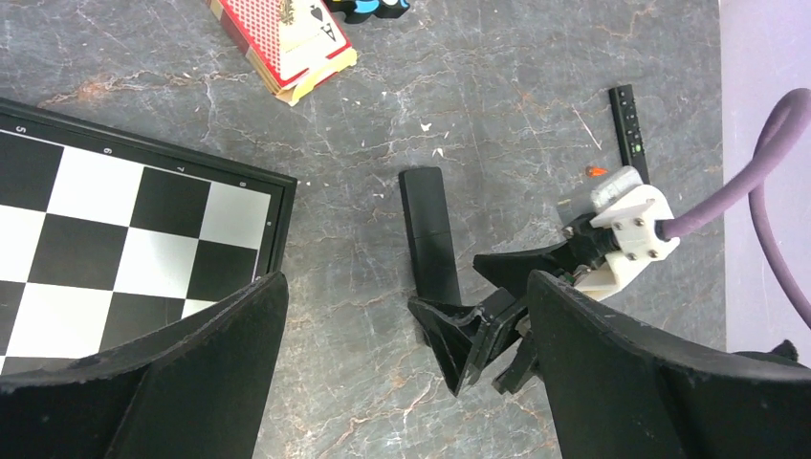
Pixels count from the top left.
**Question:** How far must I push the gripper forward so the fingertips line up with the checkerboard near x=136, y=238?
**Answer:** 2.4 inches.

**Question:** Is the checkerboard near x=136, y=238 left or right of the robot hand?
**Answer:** Left, that's it.

